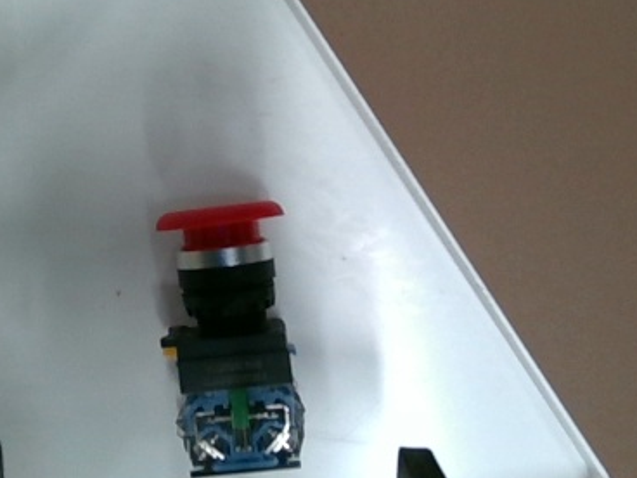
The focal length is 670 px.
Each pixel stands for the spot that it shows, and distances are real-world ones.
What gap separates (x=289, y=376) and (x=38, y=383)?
0.095 m

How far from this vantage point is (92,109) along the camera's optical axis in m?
0.232

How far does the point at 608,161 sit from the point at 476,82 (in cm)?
8.1

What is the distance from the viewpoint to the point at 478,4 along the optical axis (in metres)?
0.364

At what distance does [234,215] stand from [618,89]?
251 millimetres

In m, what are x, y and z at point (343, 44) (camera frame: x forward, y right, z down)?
(0.360, 0.013, -0.105)

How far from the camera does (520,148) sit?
14.41 inches

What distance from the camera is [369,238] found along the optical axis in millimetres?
240

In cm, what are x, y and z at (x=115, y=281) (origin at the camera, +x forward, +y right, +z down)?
(23.4, -7.3, 1.5)

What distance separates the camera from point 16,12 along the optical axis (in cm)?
22.9

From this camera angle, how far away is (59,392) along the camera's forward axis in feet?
0.763

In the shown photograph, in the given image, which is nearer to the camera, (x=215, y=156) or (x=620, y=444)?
(x=215, y=156)

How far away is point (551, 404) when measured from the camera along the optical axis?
9.70 inches

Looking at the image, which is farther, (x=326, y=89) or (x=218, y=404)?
(x=326, y=89)

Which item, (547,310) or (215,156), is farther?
(547,310)

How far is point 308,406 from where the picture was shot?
241 mm

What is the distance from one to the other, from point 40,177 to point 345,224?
0.110m
